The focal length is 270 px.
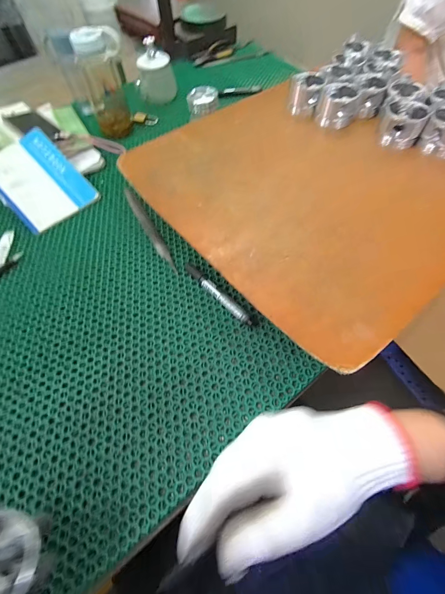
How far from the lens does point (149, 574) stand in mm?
394

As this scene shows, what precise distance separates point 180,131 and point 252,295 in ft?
1.259

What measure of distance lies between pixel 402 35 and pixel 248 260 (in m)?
0.794

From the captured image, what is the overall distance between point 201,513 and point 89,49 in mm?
725

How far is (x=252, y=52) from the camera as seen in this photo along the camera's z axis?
79.3 centimetres

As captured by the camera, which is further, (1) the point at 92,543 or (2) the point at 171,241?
(2) the point at 171,241

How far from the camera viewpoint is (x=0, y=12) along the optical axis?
57.41 inches

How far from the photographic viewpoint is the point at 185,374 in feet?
1.159

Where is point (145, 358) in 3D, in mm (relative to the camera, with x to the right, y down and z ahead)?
(-105, 84, 363)

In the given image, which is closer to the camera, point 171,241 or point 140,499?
point 140,499

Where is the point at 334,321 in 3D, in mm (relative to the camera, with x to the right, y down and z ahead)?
(130, 29, 309)

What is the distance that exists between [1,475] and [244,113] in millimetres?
666

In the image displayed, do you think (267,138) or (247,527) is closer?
(247,527)

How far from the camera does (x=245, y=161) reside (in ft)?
1.518

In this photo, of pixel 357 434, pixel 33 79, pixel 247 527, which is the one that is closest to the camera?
pixel 247 527

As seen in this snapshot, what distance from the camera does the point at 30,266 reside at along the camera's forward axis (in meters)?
0.445

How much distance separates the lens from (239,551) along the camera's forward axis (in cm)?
15.0

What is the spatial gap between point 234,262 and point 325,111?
37.8cm

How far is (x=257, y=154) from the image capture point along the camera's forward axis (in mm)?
471

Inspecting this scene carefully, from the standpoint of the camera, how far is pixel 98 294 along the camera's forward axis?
0.417 meters

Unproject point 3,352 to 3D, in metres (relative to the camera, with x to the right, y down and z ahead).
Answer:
(-0.305, 0.077, 0.372)

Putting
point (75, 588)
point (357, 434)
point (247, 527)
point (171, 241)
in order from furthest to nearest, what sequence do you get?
1. point (171, 241)
2. point (75, 588)
3. point (357, 434)
4. point (247, 527)

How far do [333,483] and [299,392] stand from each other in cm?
18.0
